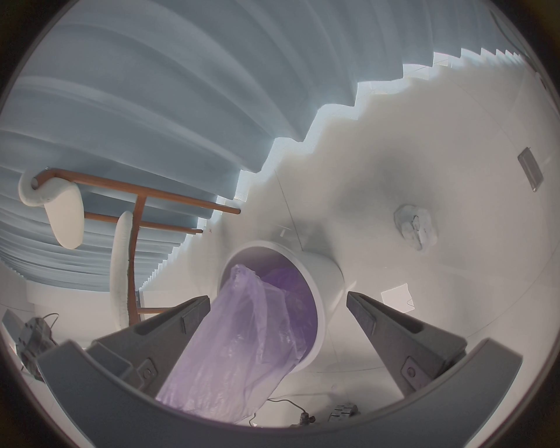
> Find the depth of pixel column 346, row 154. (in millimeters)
414 millimeters.
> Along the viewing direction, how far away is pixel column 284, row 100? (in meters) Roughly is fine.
0.34 meters.
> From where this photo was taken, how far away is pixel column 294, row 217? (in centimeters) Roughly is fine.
49 centimeters.
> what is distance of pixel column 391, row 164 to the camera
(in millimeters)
334 millimeters.
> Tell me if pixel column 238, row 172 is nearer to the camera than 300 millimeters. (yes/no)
No.
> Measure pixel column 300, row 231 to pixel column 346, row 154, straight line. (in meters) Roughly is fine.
0.28 meters.
